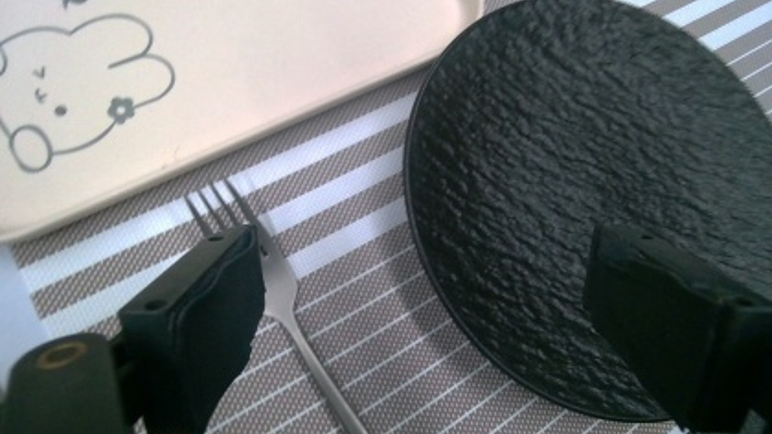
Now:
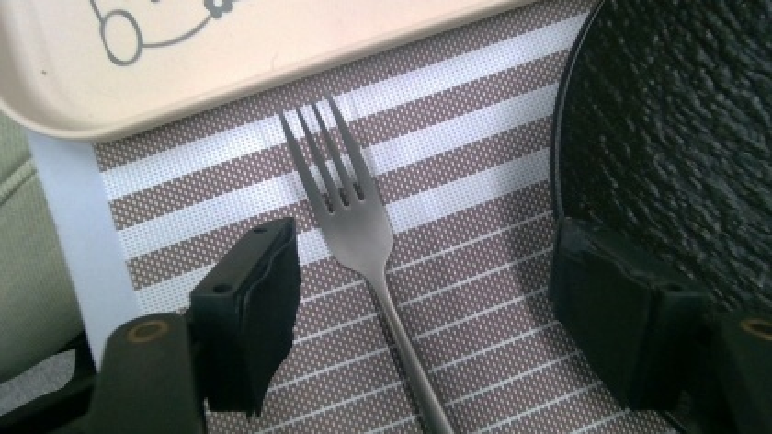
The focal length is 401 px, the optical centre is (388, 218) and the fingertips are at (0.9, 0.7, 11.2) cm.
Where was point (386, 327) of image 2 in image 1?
[301, 358]
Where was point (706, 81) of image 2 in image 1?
[512, 130]
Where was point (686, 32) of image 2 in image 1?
[490, 98]
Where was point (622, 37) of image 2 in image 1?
[444, 107]
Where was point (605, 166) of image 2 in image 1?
[449, 201]
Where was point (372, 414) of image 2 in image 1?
out of view
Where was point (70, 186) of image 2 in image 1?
out of view
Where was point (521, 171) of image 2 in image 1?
[392, 214]
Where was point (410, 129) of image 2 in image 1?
[299, 193]
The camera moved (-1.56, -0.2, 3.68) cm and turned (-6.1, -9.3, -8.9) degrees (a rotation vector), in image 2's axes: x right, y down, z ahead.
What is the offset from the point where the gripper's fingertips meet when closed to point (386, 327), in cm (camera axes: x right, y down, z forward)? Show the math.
Match in image 1: (301, 358)
Lens distortion: small
Corrected for the turn = (301, 358) rotated by (6.1, 9.3, 8.9) degrees = (353, 300)
Disparity in x = 353 - 386 = -33 px
Pixels from centre = 353 - 388 = -35 px
Depth = (focal length · move right - pixels from centre · move ahead) / disparity = (401 · (-1.56) - (-35) · 3.68) / (-33) = (-625.56 - (-128.8)) / (-33) = -496.76 / (-33) = 15.1 cm
Right of the camera = (x - centre x) · depth / focal length = (386 - 388) · 15.1 / 401 = -0.1 cm
Down from the camera = (y - centre y) · depth / focal length = (327 - 218) · 15.1 / 401 = 4.1 cm
From the fingertips = (right, down, depth) - fingertips = (-0.1, 4.1, 15.1) - (0.9, 0.7, 11.2) = (-1.0, 3.4, 3.9) cm
Between the fingers? no
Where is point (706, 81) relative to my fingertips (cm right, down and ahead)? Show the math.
Match in image 1: (512, 130)
Lens distortion: small
Corrected for the turn = (512, 130) rotated by (6.1, 9.3, 8.9) degrees = (610, 104)
Disparity in x = 610 - 706 = -96 px
Pixels from centre = 610 - 388 = 222 px
Depth = (focal length · move right - pixels from centre · move ahead) / disparity = (401 · (-1.56) - 222 · 3.68) / (-96) = (-625.56 - 816.96) / (-96) = -1442.52 / (-96) = 15.0 cm
Right of the camera = (x - centre x) · depth / focal length = (706 - 388) · 15.0 / 401 = 11.9 cm
Down from the camera = (y - centre y) · depth / focal length = (81 - 218) · 15.0 / 401 = -5.1 cm
From the fingertips = (right, down, depth) - fingertips = (11.9, -5.1, 15.0) - (0.9, 0.7, 11.2) = (11.0, -5.8, 3.8) cm
Between the fingers? no
